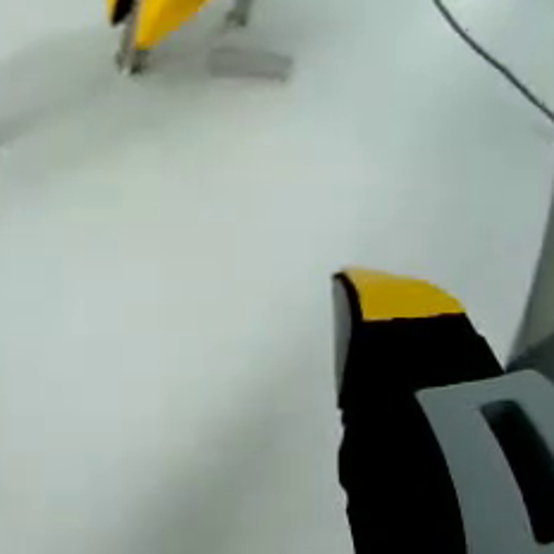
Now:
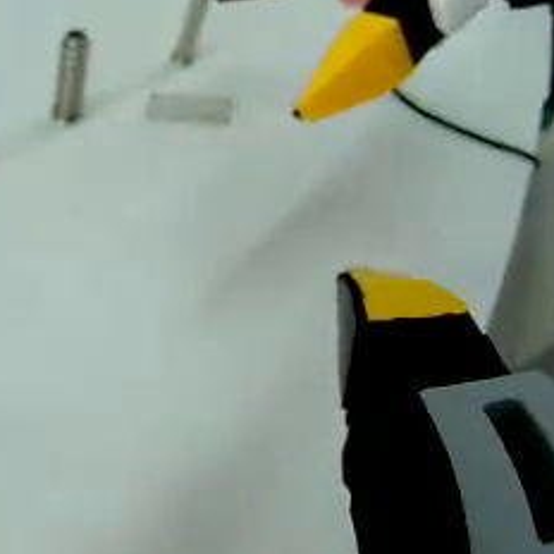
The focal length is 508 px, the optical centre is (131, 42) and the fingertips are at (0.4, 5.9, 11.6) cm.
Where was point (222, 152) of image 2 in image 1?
[284, 108]
